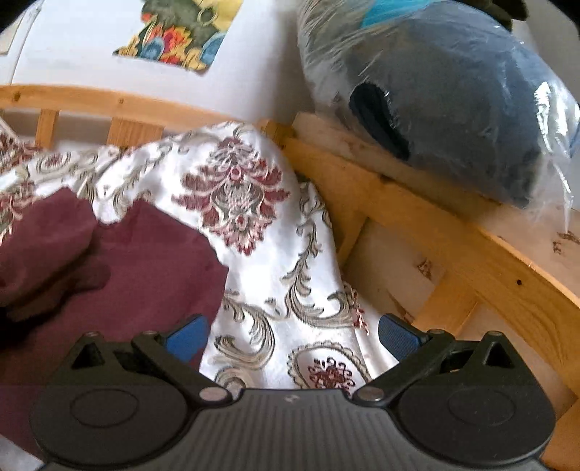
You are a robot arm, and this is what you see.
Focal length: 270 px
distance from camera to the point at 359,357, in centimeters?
21 cm.
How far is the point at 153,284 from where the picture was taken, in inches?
It's about 9 in away.
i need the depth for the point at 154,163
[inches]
Maybe 14 in.
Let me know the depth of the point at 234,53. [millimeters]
486 mm.
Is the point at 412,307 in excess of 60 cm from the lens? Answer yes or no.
no
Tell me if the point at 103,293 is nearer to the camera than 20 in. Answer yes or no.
yes
